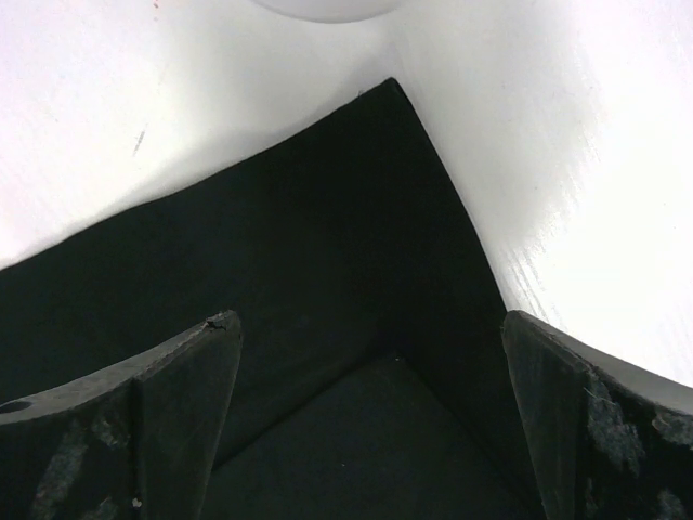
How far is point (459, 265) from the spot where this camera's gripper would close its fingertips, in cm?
7.9

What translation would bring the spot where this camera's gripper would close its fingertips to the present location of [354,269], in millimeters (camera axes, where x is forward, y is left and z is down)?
(74, 4, -16)

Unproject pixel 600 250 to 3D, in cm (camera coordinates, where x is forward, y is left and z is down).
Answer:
(20.0, -11.2, -0.4)

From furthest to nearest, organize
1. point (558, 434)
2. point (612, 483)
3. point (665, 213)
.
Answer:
1. point (665, 213)
2. point (558, 434)
3. point (612, 483)

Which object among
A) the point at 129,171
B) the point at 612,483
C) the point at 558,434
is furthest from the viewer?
the point at 129,171

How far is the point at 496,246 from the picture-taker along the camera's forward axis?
208mm

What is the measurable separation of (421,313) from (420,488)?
0.11 m

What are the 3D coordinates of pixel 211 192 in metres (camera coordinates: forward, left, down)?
(0.223, 0.063, -0.032)

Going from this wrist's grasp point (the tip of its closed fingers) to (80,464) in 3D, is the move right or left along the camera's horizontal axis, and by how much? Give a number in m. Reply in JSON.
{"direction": "left", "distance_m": 0.048}

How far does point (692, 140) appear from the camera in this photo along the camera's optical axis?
178mm

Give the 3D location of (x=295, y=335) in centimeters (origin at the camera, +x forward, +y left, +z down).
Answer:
(24.1, 2.6, 3.9)

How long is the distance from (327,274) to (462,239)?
66 mm

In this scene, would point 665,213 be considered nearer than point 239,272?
Yes

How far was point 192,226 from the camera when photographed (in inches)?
9.05

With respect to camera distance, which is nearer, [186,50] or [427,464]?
[186,50]

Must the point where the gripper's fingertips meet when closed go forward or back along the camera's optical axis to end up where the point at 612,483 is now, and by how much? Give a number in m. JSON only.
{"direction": "back", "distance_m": 0.071}

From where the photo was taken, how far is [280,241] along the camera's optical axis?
0.23 meters

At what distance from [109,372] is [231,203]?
136 millimetres

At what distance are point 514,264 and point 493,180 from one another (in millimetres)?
40

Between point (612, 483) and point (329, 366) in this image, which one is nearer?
point (612, 483)

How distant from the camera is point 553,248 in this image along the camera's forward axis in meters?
0.20

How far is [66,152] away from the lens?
0.23 meters

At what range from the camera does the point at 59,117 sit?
226 millimetres

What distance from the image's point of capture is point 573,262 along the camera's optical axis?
204mm

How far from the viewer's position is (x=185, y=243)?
0.23 metres

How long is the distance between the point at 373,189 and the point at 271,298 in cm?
7.6

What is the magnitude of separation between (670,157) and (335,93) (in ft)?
0.46
